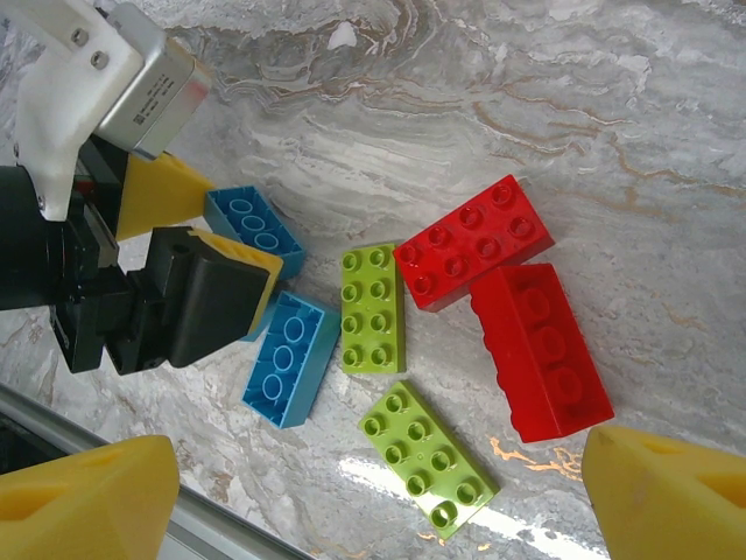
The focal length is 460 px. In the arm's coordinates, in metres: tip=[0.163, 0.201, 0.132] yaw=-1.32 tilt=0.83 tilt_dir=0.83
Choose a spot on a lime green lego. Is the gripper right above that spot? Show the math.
Lime green lego: at (449, 487)
Going straight down, the gripper lands at: (506, 419)
Gap right in the image ≈ -0.031 m
Gap up in the image ≈ -0.030 m
Image right, in the arm's axes = (cos(yaw), sin(yaw)) = (cos(-1.32), sin(-1.32)) = (0.248, -0.969)
Image up, in the arm's axes = (-sin(yaw), cos(yaw)) = (0.969, 0.248)
Move = gap right × image right + gap up × image up = -0.031 × (0.248, -0.969) + (-0.030) × (0.969, 0.248) = (-0.037, 0.023) m
New position = tip + move = (0.163, 0.201) + (-0.037, 0.023) = (0.126, 0.224) m
Length of the move = √((-0.037)² + 0.023²) = 0.044 m
Lined up (within 0.02 m)? 0.044 ≥ 0.02, so no
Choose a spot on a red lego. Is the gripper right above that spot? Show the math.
Red lego: at (548, 376)
Going straight down, the gripper lands at: (506, 419)
Gap right in the image ≈ 0.017 m
Gap up in the image ≈ 0.015 m
Image right, in the arm's axes = (cos(yaw), sin(yaw)) = (cos(-1.32), sin(-1.32)) = (0.248, -0.969)
Image up, in the arm's axes = (-sin(yaw), cos(yaw)) = (0.969, 0.248)
Move = gap right × image right + gap up × image up = 0.017 × (0.248, -0.969) + 0.015 × (0.969, 0.248) = (0.019, -0.013) m
New position = tip + move = (0.163, 0.201) + (0.019, -0.013) = (0.182, 0.188) m
Length of the move = √(0.019² + (-0.013)²) = 0.023 m
Lined up (within 0.02 m)? 0.023 ≥ 0.02, so no
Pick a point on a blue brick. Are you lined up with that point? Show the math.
Blue brick: at (296, 350)
Going straight down, the gripper lands at: (506, 419)
Gap right in the image ≈ -0.106 m
Gap up in the image ≈ 0.031 m
Image right, in the arm's axes = (cos(yaw), sin(yaw)) = (cos(-1.32), sin(-1.32)) = (0.248, -0.969)
Image up, in the arm's axes = (-sin(yaw), cos(yaw)) = (0.969, 0.248)
Move = gap right × image right + gap up × image up = -0.106 × (0.248, -0.969) + 0.031 × (0.969, 0.248) = (0.004, 0.110) m
New position = tip + move = (0.163, 0.201) + (0.004, 0.110) = (0.167, 0.311) m
Length of the move = √(0.004² + 0.110²) = 0.110 m
Lined up (within 0.02 m)? 0.110 ≥ 0.02, so no
